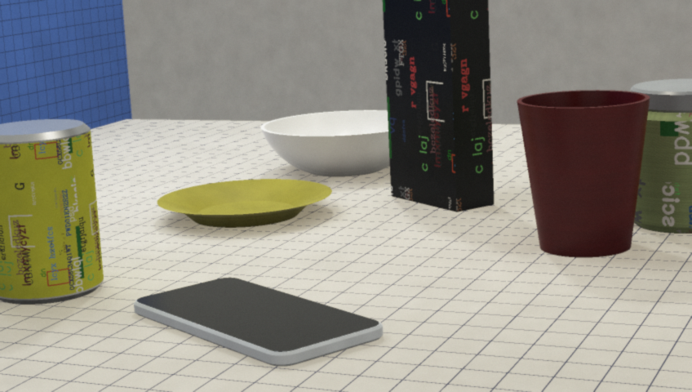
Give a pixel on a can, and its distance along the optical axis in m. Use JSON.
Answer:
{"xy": [48, 212], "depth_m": 0.858}

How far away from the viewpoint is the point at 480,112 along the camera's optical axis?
1.07 meters

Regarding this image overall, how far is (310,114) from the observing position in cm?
134.0

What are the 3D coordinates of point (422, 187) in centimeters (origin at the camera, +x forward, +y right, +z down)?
(111.0, 6.2, -0.7)

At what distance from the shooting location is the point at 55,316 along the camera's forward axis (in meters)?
0.84

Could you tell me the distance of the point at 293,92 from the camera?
4602mm

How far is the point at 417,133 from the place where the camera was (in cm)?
110.4

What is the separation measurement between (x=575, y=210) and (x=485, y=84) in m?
0.20

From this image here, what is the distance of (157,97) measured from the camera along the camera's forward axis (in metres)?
4.93

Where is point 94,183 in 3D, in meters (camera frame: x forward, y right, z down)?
(0.889, -0.165, -0.008)

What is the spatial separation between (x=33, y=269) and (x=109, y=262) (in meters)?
0.11

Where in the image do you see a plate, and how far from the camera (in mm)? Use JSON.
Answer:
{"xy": [244, 201], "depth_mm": 1141}

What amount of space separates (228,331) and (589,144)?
28.1cm

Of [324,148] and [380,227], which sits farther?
[324,148]

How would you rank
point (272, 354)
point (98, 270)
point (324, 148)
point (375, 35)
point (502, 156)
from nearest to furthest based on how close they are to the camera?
point (272, 354)
point (98, 270)
point (324, 148)
point (502, 156)
point (375, 35)

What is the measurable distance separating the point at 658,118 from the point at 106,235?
0.43 meters

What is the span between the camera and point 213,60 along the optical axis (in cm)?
476.0

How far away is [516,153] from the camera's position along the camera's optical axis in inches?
52.19

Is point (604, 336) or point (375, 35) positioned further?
point (375, 35)
